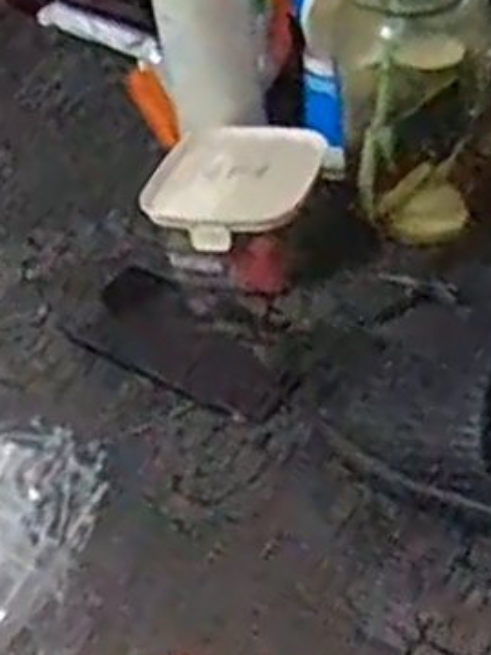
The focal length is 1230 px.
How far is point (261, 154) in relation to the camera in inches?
32.33

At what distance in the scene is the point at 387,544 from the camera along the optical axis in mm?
632

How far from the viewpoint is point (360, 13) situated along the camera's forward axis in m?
0.761

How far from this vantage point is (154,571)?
2.156 ft

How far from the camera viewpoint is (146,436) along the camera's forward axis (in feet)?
2.368

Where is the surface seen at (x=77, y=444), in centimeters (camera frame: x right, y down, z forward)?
(-9.4, 6.5, 71.8)

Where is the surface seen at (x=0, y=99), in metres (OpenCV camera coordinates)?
(-0.211, -0.198, 1.069)

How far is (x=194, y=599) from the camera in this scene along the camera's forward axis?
640mm

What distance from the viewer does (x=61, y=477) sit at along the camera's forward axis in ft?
2.301

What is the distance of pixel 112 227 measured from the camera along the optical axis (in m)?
0.886

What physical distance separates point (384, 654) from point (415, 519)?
7.3cm

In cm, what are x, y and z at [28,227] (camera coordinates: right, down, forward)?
(-15.8, -7.4, 91.1)

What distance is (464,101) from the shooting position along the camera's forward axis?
0.787m

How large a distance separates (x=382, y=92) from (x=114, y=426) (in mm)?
272

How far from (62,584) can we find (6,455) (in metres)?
0.091

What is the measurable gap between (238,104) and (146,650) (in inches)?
16.23

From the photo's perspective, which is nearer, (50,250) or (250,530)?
(250,530)

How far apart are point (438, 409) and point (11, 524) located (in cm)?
23.4

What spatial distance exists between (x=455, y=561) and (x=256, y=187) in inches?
11.42

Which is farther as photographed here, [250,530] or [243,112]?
[243,112]
